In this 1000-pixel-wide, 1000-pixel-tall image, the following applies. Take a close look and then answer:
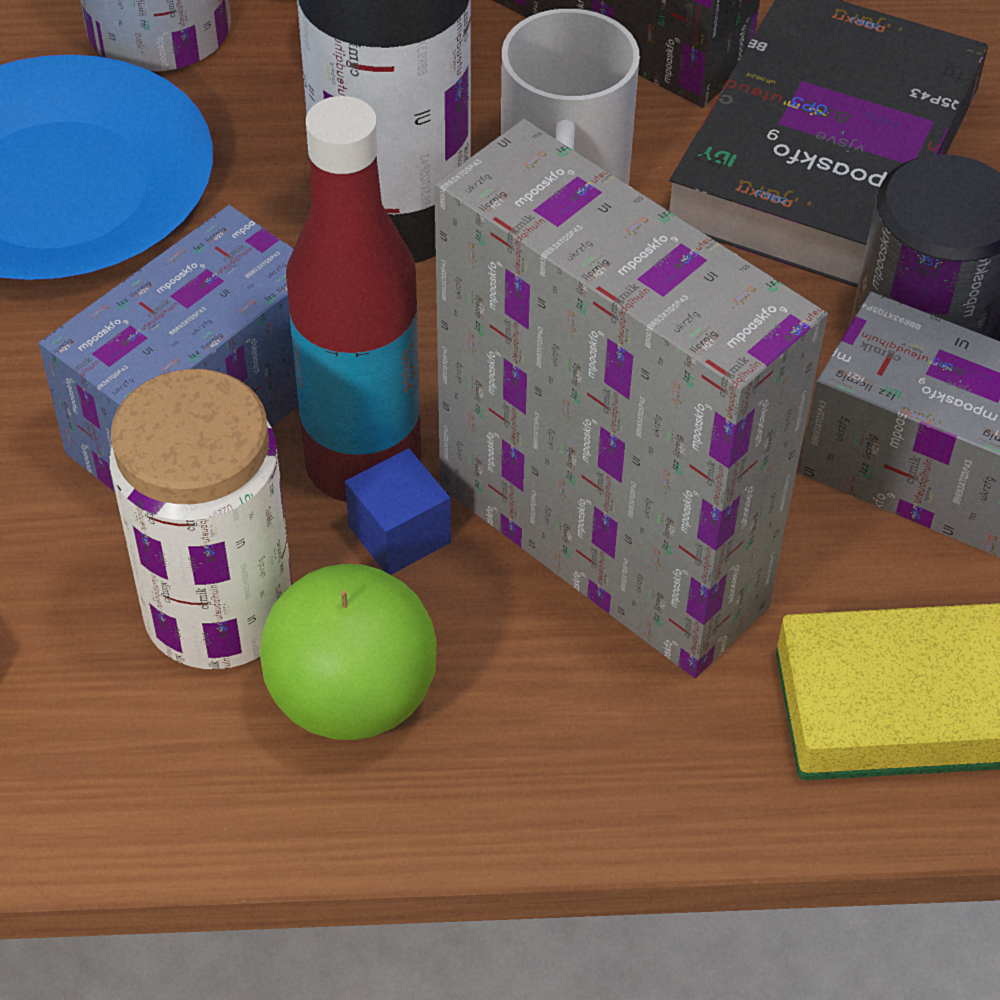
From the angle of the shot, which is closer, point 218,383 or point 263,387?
point 218,383

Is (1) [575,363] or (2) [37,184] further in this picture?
(2) [37,184]

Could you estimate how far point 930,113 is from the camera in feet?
3.91

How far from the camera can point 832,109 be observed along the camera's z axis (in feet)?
3.91

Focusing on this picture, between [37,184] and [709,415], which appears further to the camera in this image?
[37,184]

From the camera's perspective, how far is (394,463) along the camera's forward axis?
103.0cm

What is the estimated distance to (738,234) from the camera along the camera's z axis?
3.830ft

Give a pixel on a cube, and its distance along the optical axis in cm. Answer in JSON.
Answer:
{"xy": [398, 511], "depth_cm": 101.2}

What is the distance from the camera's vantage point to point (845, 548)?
41.24 inches

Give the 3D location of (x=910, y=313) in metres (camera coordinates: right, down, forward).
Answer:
(0.204, -0.093, 1.044)

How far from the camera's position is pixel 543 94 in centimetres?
110.1

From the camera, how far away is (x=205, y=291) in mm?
1030

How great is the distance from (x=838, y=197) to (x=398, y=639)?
39.0cm

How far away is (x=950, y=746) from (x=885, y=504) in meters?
0.15

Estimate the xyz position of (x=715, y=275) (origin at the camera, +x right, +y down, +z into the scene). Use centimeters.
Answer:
(8.9, -9.3, 86.7)

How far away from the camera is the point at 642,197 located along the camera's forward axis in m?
0.89

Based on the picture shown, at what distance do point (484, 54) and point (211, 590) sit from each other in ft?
1.53

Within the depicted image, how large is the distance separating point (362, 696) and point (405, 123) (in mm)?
319

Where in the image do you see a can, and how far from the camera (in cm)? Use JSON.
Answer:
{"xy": [937, 241], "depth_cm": 102.4}
